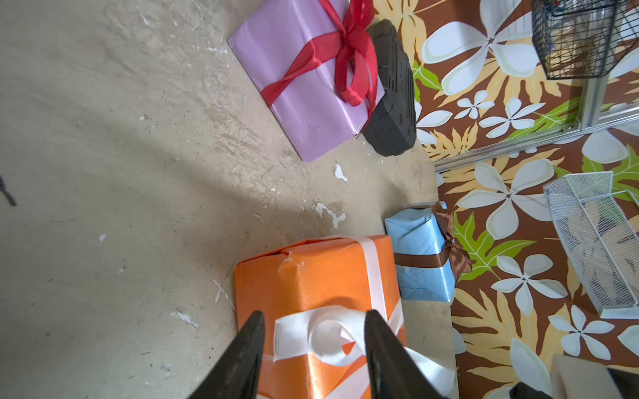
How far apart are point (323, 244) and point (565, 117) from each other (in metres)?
0.869

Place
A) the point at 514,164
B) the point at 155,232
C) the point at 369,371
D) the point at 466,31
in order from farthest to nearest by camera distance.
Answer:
the point at 514,164, the point at 466,31, the point at 155,232, the point at 369,371

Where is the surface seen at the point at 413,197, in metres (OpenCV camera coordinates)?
(0.237, 0.000, 0.559)

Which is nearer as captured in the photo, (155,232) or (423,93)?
(155,232)

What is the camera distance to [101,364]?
118mm

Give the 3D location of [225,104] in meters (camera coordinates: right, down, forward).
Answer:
(-0.084, -0.079, 0.203)

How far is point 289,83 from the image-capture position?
0.211 metres

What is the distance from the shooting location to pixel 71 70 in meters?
0.130

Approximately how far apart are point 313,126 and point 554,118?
0.810 meters

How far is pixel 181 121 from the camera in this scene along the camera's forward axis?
6.75 inches

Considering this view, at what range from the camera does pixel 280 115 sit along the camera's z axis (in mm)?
238

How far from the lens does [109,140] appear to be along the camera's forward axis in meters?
0.138

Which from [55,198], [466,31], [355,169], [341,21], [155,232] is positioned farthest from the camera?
[466,31]

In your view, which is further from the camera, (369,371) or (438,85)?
(438,85)

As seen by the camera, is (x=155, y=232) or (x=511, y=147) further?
(x=511, y=147)

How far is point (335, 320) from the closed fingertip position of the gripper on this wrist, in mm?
32

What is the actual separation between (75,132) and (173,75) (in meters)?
0.076

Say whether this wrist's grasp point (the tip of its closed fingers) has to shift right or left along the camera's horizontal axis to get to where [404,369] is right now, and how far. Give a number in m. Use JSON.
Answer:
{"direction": "right", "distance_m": 0.025}

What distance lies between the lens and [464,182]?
2.622 feet

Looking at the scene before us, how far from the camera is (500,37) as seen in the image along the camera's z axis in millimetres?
482

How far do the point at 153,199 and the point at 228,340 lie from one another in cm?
11.0

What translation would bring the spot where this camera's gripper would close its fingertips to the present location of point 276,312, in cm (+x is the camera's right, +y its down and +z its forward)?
(-2.5, 1.5, 4.1)

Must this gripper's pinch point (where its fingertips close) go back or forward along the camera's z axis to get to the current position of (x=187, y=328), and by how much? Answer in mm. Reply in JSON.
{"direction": "forward", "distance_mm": 54}

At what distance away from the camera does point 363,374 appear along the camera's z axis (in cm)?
15.1

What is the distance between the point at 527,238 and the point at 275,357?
790 millimetres

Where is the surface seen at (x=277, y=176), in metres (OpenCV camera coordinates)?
(-0.042, -0.021, 0.235)

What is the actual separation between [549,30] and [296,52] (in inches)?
16.50
